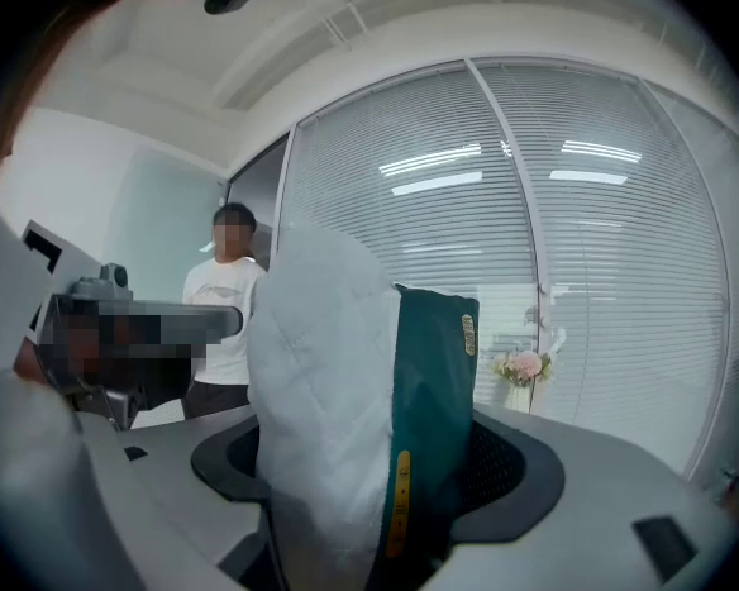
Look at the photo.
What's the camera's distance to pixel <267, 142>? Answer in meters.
1.09
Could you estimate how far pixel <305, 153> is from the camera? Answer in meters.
0.91
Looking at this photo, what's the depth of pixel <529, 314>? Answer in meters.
0.44
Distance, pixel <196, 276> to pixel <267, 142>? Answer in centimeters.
108
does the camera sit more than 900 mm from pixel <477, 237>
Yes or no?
no
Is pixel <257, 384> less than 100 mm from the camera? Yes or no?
yes
